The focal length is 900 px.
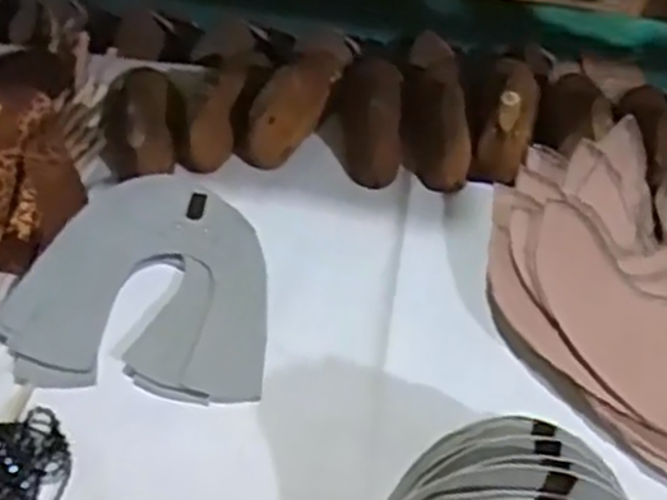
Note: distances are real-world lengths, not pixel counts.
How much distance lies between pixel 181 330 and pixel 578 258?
0.264 metres

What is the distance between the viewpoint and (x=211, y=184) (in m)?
0.685

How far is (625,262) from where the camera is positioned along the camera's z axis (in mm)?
596

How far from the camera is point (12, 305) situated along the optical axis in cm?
59.8

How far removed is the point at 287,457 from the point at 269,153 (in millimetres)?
247

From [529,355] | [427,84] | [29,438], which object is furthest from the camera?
[427,84]

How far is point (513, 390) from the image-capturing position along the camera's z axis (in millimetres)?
575

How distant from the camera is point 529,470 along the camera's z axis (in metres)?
0.413

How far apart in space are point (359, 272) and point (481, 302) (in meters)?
0.088

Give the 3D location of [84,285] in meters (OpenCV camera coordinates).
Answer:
(-0.169, 0.024, 0.614)

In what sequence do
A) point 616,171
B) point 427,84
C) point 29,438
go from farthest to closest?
point 427,84 → point 616,171 → point 29,438

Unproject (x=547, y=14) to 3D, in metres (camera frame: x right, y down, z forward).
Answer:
(0.240, -0.264, 1.018)

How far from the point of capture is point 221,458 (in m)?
0.548

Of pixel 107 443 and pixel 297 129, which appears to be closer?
pixel 107 443

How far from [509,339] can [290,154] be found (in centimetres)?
22.9

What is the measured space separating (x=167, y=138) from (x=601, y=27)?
1.823ft

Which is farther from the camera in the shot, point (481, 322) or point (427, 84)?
point (427, 84)

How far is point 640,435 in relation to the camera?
0.545 metres

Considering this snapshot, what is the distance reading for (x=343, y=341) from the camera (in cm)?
60.2

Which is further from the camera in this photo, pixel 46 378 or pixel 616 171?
pixel 616 171

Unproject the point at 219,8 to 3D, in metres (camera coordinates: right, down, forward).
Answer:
(-0.135, -0.286, 1.070)

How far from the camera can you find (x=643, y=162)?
65.0 centimetres

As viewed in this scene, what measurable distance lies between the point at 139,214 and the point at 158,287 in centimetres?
6.6
